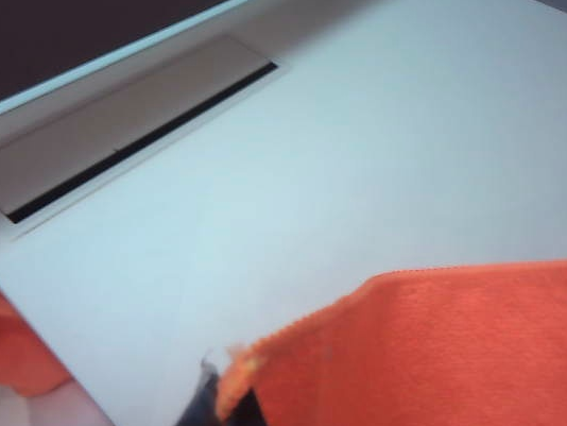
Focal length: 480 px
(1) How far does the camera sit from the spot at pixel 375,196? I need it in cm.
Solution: 49 centimetres.
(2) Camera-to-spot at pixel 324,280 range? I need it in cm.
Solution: 42 centimetres.
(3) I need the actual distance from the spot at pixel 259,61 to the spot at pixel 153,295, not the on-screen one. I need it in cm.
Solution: 36 centimetres.
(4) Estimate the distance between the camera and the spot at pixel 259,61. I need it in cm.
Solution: 63 centimetres.
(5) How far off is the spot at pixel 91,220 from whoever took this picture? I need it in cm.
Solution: 43 centimetres.
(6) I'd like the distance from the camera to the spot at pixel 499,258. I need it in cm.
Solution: 46 centimetres.
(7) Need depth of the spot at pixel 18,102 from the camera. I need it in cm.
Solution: 50 centimetres.
